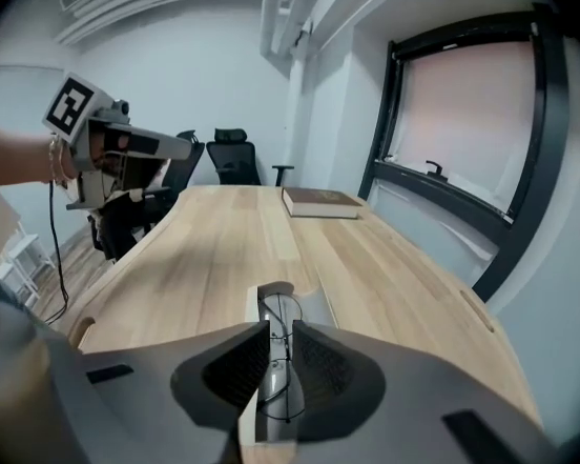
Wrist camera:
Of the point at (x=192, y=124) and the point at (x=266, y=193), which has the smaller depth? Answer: It looks like the point at (x=266, y=193) is nearer.
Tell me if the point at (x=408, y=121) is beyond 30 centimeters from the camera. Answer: yes
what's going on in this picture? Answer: a gripper's view over a long wooden table with a book on it, while someone's arm at the left is by another device with a black and white marker, and there are office chairs and a window around the room.
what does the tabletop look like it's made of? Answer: it looks like light-coloured wood.
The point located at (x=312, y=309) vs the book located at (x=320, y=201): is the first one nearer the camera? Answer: yes
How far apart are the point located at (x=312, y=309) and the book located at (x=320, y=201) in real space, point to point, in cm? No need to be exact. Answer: ~31 centimeters
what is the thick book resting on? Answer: the table
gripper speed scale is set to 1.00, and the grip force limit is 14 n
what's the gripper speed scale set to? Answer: 1.00
